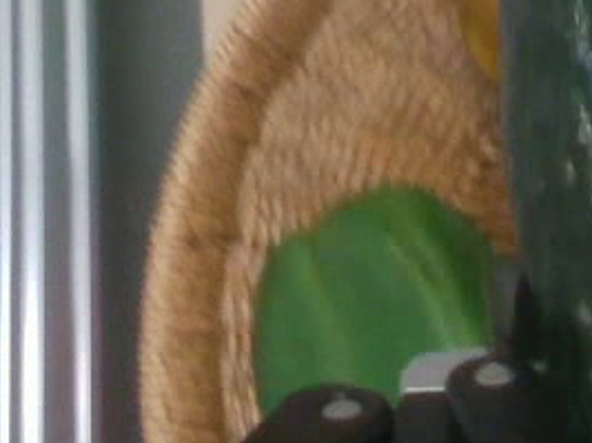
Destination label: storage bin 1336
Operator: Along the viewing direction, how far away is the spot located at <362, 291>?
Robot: 12.7 inches.
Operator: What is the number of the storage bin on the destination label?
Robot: The storage bin number is 1336.
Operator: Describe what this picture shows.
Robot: A smooth green object with lighter ridges lies in a tan woven basket, with a dark green shape along the right side and dark gripper parts at the bottom.
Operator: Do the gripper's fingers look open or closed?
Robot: I can't tell for certain, because only the dark tips at the bottom edge are in view.
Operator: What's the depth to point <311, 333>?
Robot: 12.9 inches.
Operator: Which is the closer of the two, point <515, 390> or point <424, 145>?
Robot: Point <515, 390>.
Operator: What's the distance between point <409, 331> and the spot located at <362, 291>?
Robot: 0.6 inches.
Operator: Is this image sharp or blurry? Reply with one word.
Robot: Blurry
